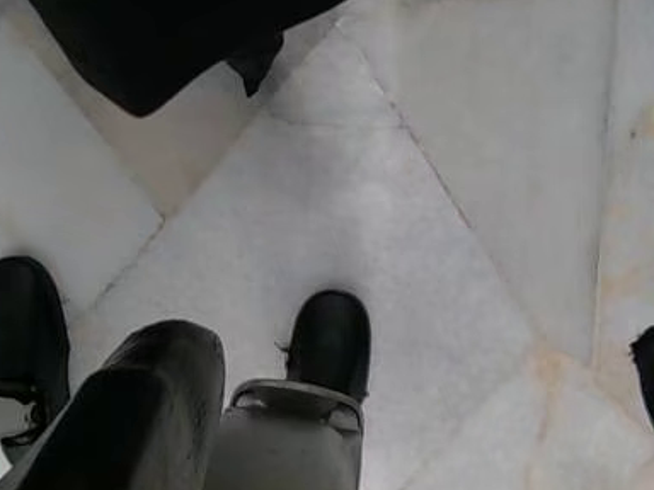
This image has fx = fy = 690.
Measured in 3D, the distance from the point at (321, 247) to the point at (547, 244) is 8.2 inches.
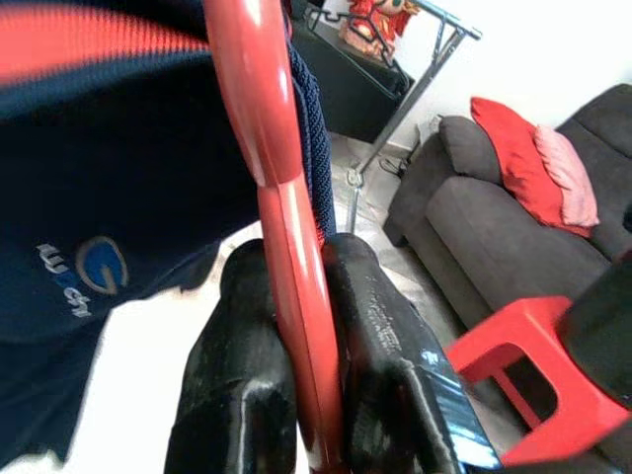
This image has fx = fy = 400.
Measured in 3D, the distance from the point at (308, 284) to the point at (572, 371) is 35.9 inches.
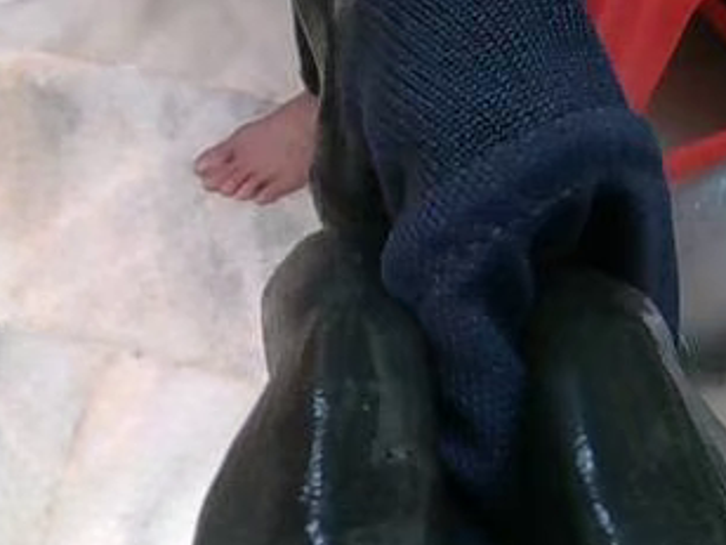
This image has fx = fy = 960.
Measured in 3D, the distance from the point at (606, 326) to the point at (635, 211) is 0.5 inches.
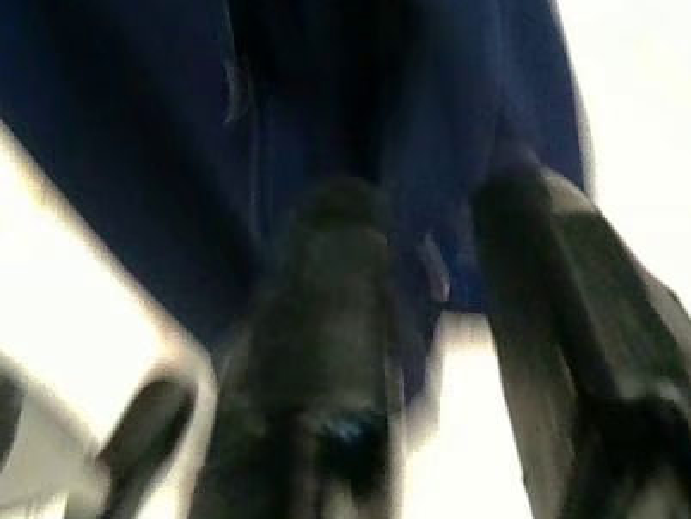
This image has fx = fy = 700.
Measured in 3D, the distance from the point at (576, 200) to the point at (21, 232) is 37.4 inches.
